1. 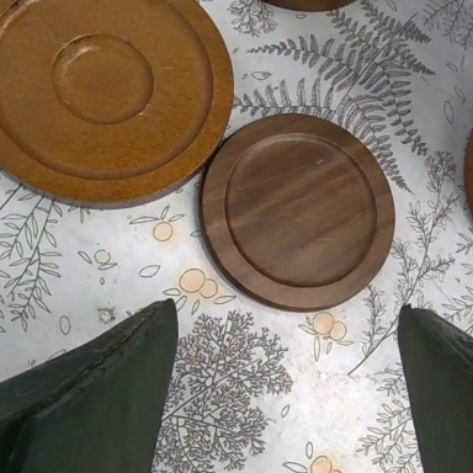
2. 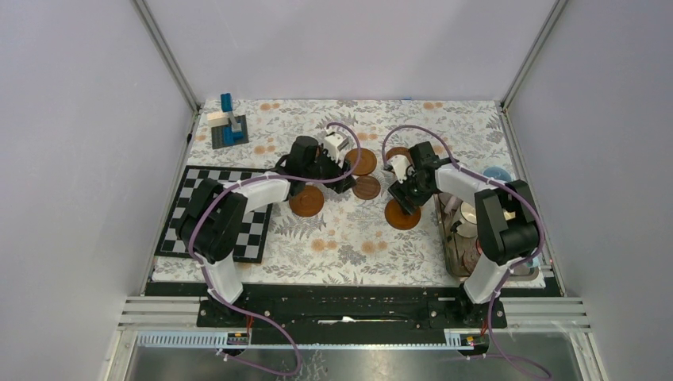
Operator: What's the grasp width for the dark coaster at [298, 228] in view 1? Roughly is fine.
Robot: 0.09 m
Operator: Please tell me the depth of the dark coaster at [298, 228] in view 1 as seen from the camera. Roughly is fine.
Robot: 0.23 m
